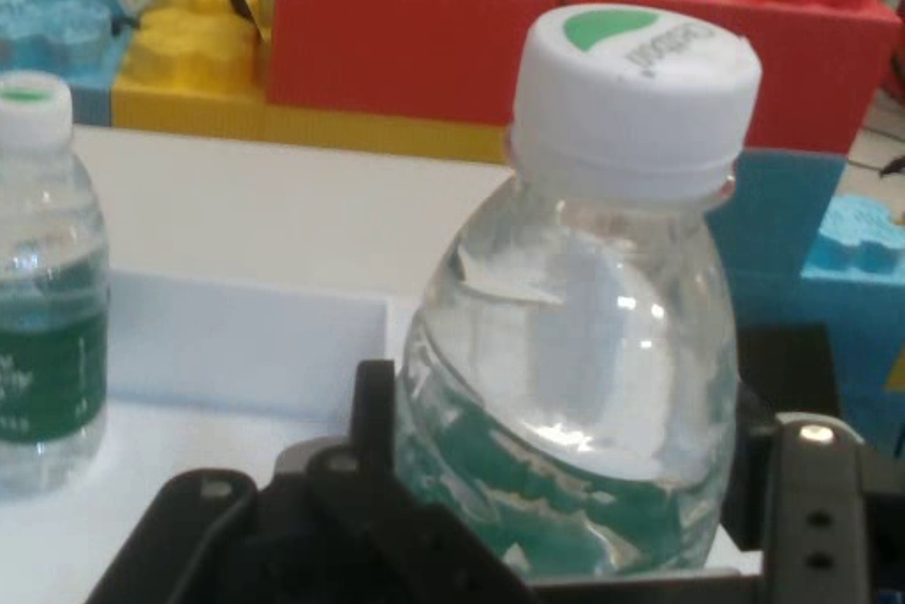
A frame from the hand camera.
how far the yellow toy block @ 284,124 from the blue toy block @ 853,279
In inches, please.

Approx. 25.1 inches.

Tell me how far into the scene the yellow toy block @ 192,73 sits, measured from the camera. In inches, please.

Approx. 41.0 inches.

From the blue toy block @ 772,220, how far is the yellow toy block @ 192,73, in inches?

Approx. 24.4 inches.

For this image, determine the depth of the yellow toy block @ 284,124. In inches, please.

Approx. 41.6 inches.

